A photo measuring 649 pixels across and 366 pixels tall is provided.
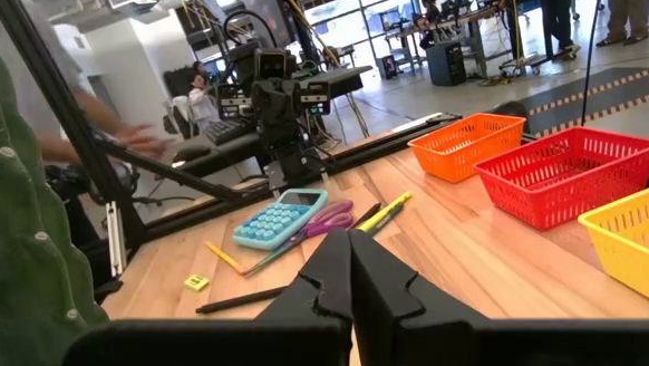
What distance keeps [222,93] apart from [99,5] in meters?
4.255

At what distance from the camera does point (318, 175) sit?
76.6cm

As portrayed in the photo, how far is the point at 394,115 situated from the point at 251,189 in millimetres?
3095

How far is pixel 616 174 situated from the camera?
382 mm

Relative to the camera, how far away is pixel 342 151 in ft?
2.759

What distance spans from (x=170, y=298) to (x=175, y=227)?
274 millimetres

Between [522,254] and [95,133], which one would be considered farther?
[95,133]

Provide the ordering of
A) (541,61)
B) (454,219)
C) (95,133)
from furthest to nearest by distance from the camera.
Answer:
(541,61) → (95,133) → (454,219)

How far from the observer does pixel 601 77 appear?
2.972 meters

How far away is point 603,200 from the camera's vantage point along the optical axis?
1.285 ft

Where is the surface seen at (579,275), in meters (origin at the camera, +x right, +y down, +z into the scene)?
(0.228, 0.082, 0.326)

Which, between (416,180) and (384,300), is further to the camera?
(416,180)

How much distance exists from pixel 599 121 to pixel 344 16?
9.413 feet

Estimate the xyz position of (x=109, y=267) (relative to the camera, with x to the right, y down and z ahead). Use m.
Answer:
(-0.404, 0.159, 0.668)

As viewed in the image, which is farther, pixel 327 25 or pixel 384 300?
pixel 327 25

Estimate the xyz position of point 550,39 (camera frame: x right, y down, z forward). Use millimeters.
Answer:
(2246, -1425, 3604)

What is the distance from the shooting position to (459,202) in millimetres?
509

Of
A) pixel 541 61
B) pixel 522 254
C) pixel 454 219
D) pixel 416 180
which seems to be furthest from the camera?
pixel 541 61

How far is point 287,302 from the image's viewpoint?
6.3cm

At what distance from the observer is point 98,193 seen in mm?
717

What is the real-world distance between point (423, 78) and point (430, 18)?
102.2 cm

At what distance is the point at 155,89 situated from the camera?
4012mm

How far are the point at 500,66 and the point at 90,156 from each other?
3.986 m
